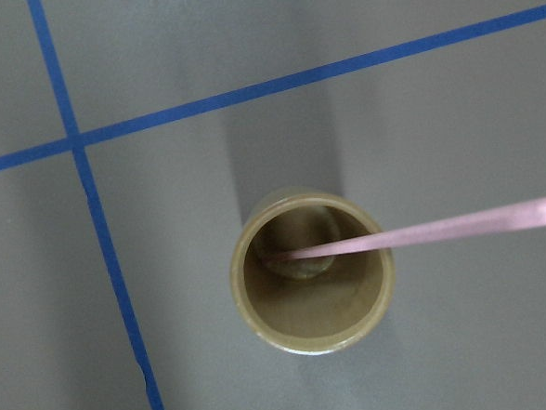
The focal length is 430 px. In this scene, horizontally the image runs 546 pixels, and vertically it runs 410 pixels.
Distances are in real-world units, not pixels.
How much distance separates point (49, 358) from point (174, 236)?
14.2 centimetres

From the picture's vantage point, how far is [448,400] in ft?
1.159

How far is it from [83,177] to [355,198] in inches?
8.39

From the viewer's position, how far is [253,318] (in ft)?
0.711

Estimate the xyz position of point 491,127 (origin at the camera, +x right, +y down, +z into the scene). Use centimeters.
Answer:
(17.1, -6.0, 33.5)

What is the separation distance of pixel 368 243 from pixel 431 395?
211mm

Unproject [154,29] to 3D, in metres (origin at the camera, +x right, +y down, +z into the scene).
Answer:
(-0.090, -0.133, 0.327)

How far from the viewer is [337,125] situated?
1.095 ft

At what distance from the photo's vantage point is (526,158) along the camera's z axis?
0.337 metres

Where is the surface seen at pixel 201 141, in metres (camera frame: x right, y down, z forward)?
(-0.056, -0.049, 0.334)

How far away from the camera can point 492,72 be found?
33.1 cm

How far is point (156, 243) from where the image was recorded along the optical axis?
340 mm

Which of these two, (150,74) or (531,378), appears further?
(531,378)

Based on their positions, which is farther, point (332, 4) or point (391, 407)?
point (391, 407)

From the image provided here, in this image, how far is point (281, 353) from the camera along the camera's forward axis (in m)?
0.349

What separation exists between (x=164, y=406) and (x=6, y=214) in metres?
0.198

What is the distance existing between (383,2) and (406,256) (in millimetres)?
197

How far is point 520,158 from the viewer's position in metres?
0.337

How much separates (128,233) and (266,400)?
176 millimetres

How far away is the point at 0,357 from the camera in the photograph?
347 millimetres

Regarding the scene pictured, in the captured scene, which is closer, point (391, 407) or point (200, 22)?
point (200, 22)
